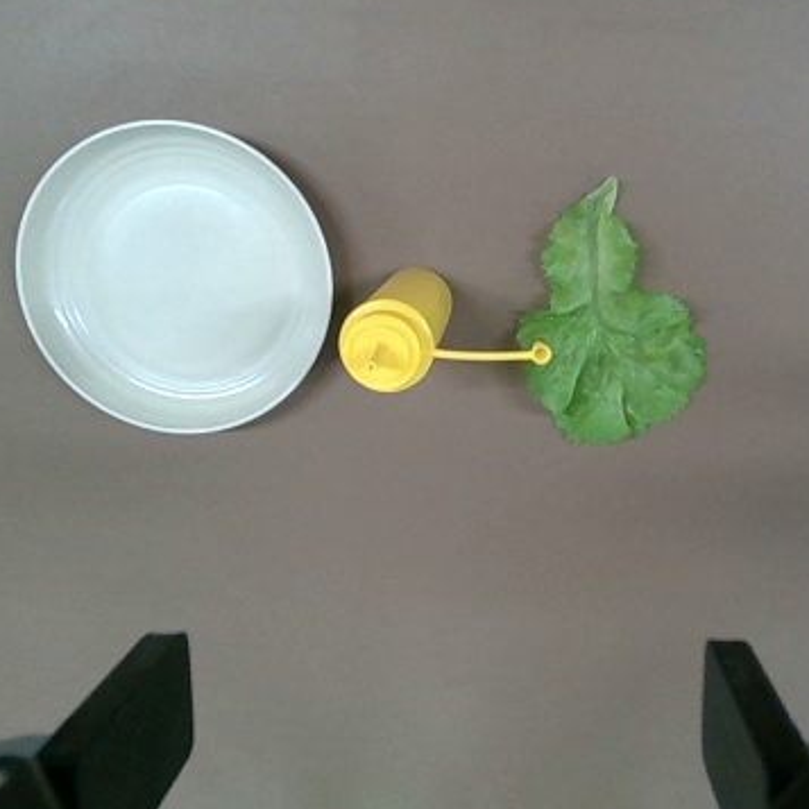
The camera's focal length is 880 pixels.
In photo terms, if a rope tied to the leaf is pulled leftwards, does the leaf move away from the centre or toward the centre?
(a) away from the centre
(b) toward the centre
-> b
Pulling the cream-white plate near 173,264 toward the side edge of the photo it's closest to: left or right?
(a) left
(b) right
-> a
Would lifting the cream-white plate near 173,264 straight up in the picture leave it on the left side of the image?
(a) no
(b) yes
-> b
